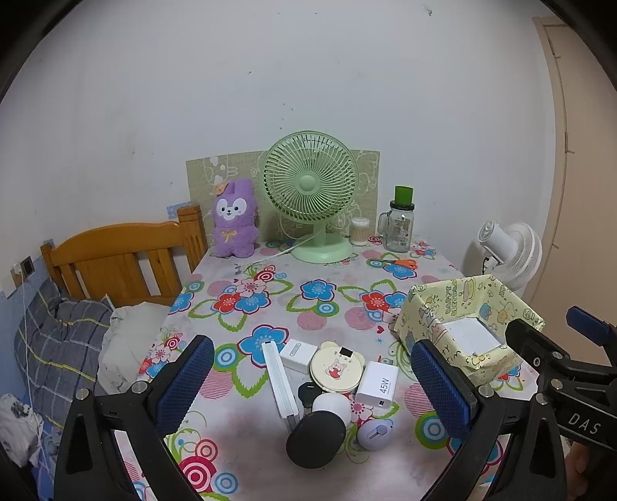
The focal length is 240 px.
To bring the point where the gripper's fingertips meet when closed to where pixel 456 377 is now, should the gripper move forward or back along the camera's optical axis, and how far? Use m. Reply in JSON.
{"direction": "back", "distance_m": 0.058}

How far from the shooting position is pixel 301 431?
21.2 centimetres

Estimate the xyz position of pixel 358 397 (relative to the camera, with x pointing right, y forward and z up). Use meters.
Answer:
(0.059, 0.261, -0.160)

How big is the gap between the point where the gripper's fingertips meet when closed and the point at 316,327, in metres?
0.276

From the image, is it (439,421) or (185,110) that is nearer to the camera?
(439,421)

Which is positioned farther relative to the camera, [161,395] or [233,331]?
[233,331]

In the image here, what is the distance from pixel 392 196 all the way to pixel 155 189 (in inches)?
30.81

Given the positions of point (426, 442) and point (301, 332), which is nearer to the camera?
point (426, 442)

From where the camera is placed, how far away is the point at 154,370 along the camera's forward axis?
297 millimetres

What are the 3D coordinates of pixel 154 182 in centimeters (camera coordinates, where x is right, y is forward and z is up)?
(-51.0, 60.8, 28.2)

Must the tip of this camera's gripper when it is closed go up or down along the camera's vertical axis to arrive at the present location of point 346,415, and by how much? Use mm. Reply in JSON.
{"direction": "down", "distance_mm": 136}

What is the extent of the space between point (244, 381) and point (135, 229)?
66.6 cm

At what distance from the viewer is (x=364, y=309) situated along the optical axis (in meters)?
0.439

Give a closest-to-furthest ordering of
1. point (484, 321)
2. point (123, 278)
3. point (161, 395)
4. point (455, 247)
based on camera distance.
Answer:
point (161, 395) → point (484, 321) → point (123, 278) → point (455, 247)

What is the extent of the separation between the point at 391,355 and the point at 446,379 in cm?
28.5

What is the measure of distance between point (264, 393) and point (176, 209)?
0.646m

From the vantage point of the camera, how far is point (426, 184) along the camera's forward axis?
2.326 feet

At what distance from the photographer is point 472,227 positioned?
0.800m

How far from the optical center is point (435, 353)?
9.1 centimetres

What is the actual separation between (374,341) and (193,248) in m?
0.603

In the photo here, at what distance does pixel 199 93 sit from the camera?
0.501 metres

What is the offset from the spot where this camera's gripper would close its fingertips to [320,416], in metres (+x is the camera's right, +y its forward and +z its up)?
(0.011, 0.096, -0.129)

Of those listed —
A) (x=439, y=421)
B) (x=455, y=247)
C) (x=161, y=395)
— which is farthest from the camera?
(x=455, y=247)

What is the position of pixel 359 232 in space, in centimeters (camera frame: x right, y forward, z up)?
(14.4, 69.1, 10.9)

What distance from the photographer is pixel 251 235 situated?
63.6 cm

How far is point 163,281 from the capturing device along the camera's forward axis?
0.740m

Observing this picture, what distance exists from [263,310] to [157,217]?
0.543 metres
